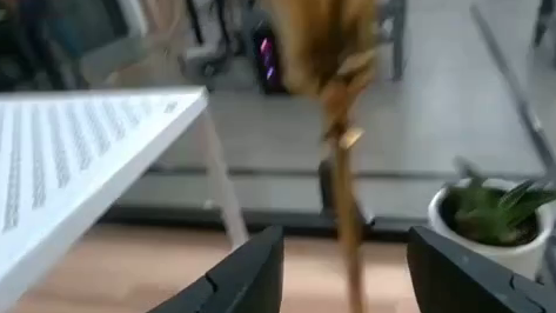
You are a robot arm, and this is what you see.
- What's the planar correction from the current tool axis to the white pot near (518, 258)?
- right: 112 millimeters, down: 72 millimeters
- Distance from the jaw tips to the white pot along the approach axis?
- 103 millimeters
